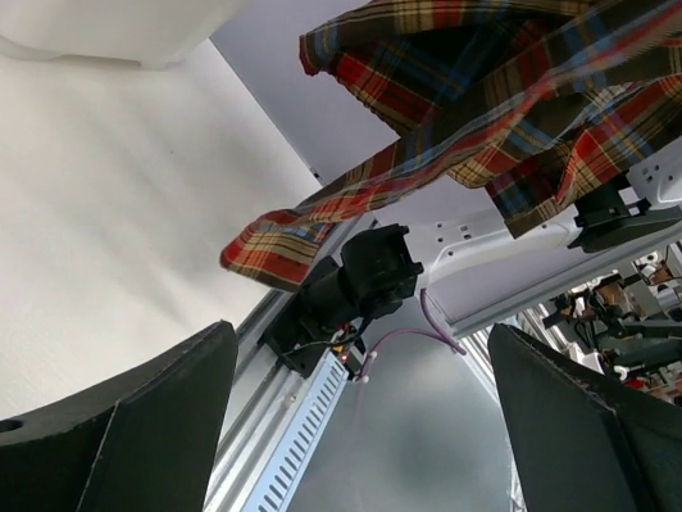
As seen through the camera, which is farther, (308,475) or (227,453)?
(308,475)

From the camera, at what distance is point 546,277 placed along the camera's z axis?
83.4 centimetres

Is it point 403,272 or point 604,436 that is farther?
point 403,272

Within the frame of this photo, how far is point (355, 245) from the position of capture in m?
0.548

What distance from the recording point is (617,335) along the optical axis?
1289 millimetres

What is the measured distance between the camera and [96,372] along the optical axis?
38.3 centimetres

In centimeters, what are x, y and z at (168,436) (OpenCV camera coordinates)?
(-3.4, 3.6, 10.0)

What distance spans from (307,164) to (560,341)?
0.957 metres

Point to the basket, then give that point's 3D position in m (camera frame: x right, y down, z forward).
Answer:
(100,12), at (-0.210, -0.213, 0.452)

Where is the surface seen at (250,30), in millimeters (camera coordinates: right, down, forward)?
(-141, -353, 800)

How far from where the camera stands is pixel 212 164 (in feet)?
2.012

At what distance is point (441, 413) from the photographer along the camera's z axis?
29.25 inches

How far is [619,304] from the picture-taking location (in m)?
1.285

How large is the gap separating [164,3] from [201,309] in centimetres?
29.1

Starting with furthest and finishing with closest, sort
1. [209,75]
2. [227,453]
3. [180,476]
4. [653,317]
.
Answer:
[653,317], [209,75], [227,453], [180,476]

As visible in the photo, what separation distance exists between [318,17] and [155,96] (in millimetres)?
304

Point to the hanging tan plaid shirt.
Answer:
[536,75]

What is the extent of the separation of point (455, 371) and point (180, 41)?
25.13 inches

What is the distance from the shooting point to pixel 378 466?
1.881 feet
